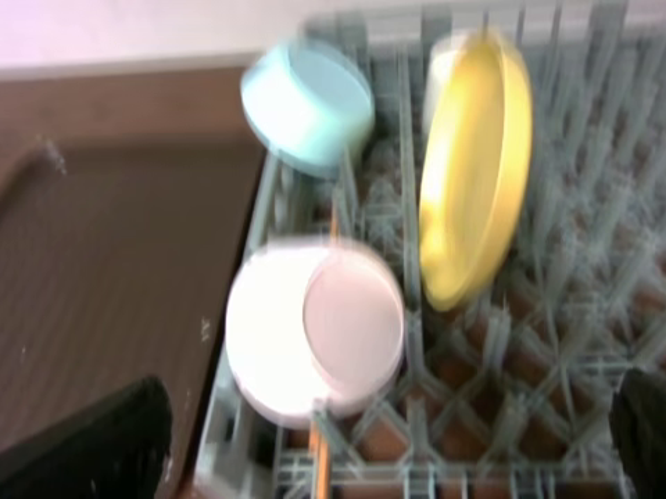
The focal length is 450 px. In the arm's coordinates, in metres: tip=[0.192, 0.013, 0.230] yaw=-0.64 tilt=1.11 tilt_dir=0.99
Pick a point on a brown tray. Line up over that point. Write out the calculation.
Brown tray: pixel (90, 261)
Going straight down, the gripper lands: below the picture
Gap right in the picture ~ -0.313 m
Gap up in the picture ~ 0.227 m
Picture right, in the arm's axes = (cos(yaw), sin(yaw)) = (cos(-0.64), sin(-0.64)) = (0.802, -0.597)
Picture up, in the arm's axes = (-sin(yaw), cos(yaw)) = (0.597, 0.802)
Move = gap right * picture right + gap up * picture up = -0.313 * (0.802, -0.597) + 0.227 * (0.597, 0.802) = (-0.116, 0.369) m
New position = tip + move = (0.192, 0.013) + (-0.116, 0.369) = (0.076, 0.382) m
Length of the move = sqrt((-0.116)**2 + 0.369**2) = 0.387 m
Lined up to begin with (within 0.02 m)? 0.387 >= 0.02, so no
